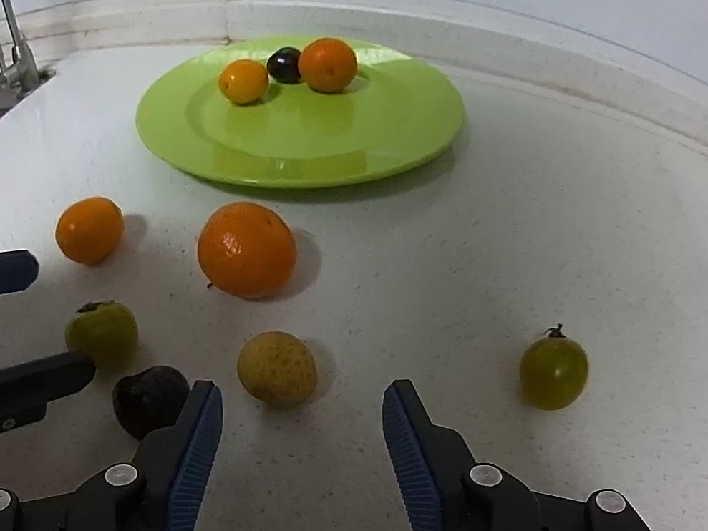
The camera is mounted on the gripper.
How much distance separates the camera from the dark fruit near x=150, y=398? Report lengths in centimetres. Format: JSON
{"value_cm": 13.2}
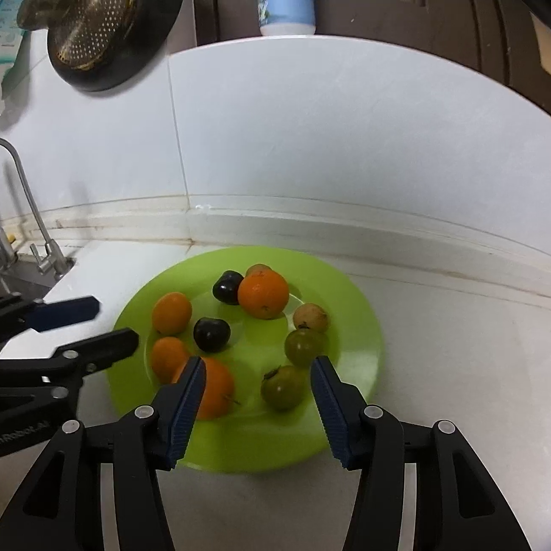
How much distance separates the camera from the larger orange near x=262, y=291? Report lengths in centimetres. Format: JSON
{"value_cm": 20.2}
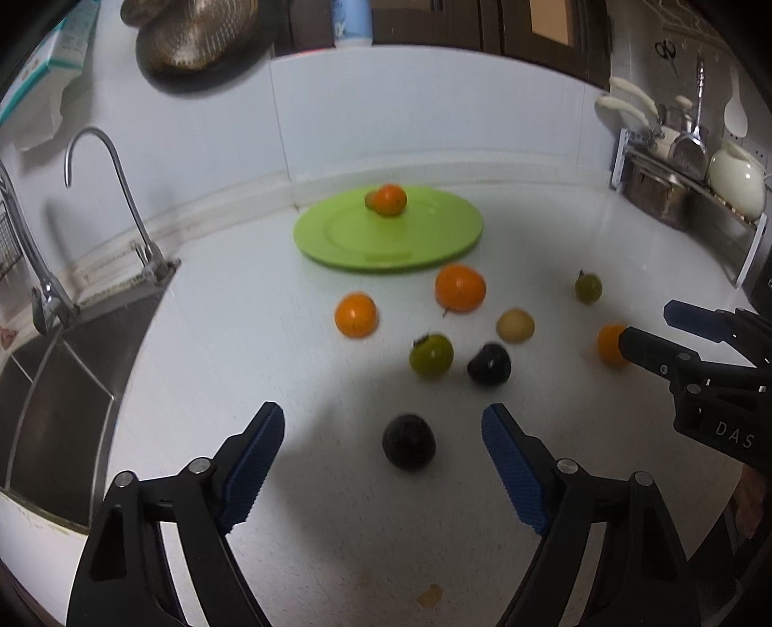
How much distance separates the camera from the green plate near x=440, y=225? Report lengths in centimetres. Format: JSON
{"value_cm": 32.9}
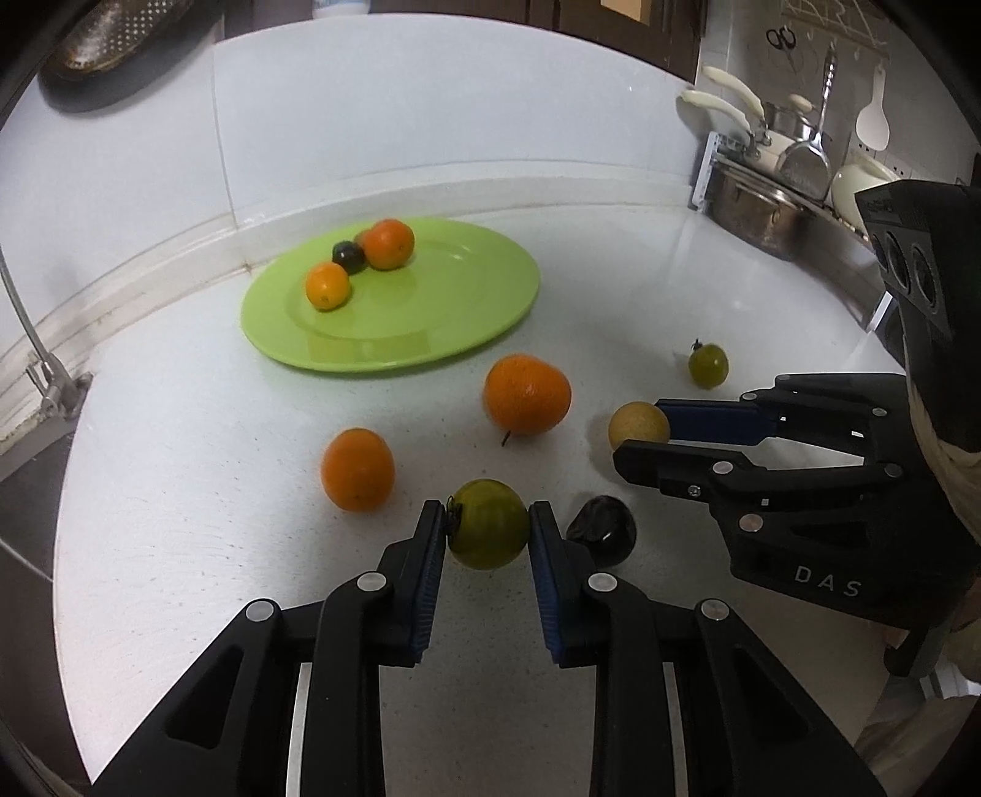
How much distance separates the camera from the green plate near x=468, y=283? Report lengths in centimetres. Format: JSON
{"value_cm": 26.5}
